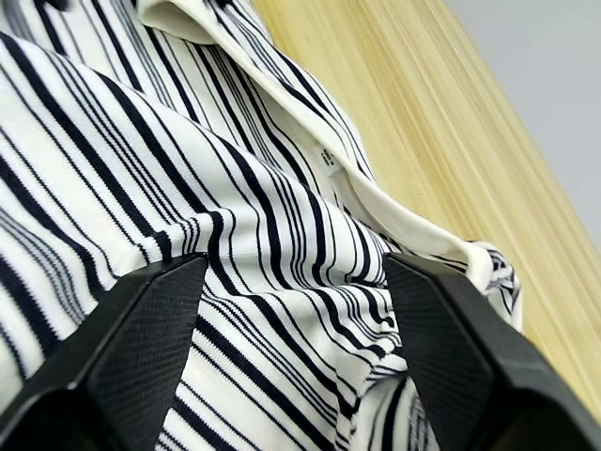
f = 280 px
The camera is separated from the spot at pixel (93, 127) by 0.10 m.
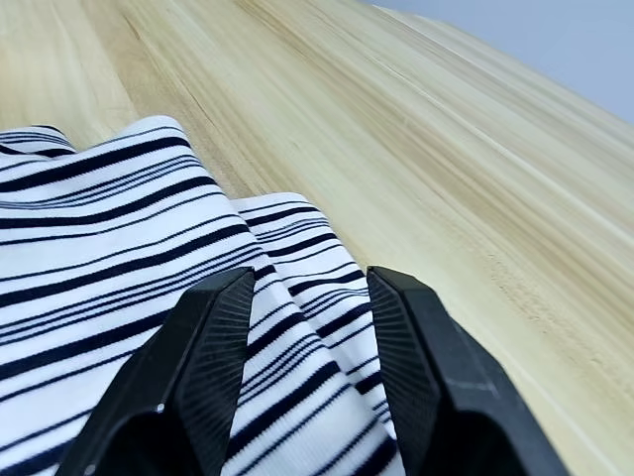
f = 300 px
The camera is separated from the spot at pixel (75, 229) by 0.11 m.
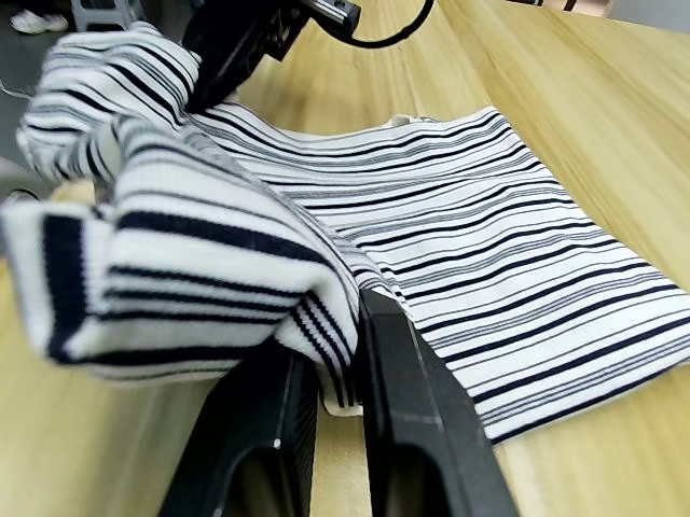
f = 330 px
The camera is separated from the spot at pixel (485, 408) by 0.14 m.
